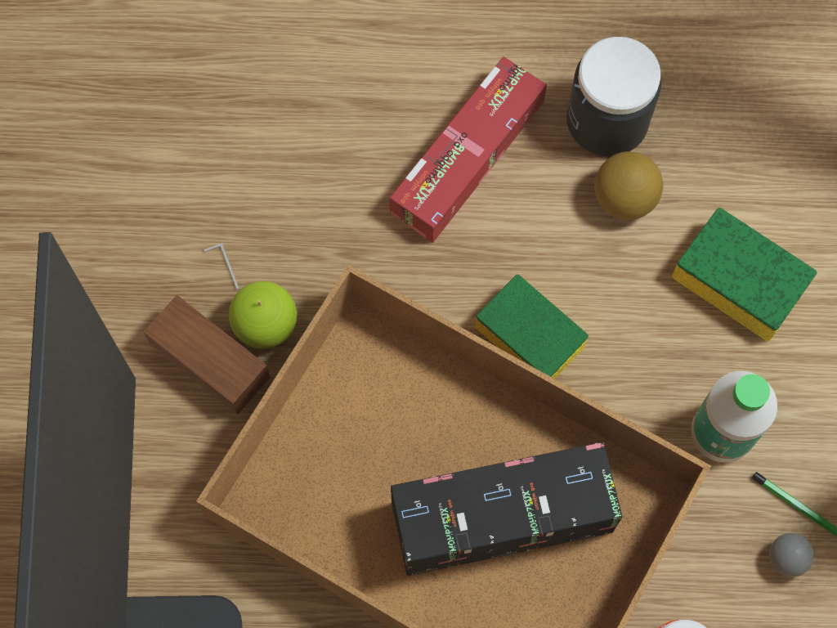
Q: Is the ball at (791, 554) more than 7 ft from where the picture was taken? (Y/N)
A: N
Q: What is the depth value of the jar at (613, 96) in feet?
A: 4.9
Q: how about the point at (715, 159), is it farther than 9.3 ft from the camera
(Y/N)
A: N
Q: How long would a straight line from the jar at (613, 96) to the bottle at (734, 416) be in feet?
A: 1.1
Q: If I'm looking through this camera, how far away is the bottle at (734, 416) in feet?
A: 4.6
Q: How far off is the point at (329, 568) from whoever took this picture in feet?
A: 4.8
Q: What's the distance from my viewpoint to the point at (262, 531) in feet?
A: 4.8
